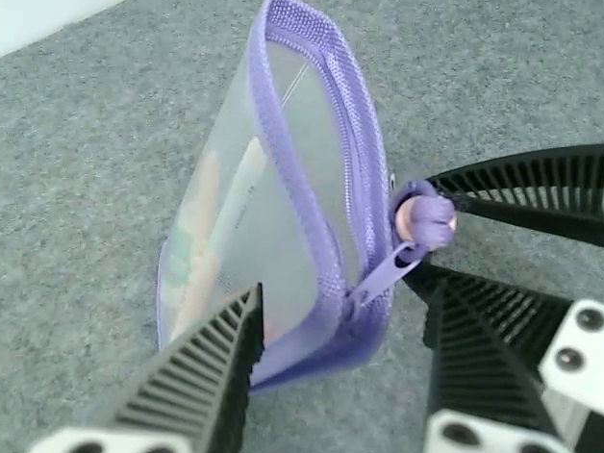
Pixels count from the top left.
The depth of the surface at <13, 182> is 34 centimeters.
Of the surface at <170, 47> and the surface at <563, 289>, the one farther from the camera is the surface at <170, 47>.
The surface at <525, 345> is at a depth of 11 centimeters.
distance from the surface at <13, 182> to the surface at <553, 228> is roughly 37 centimeters
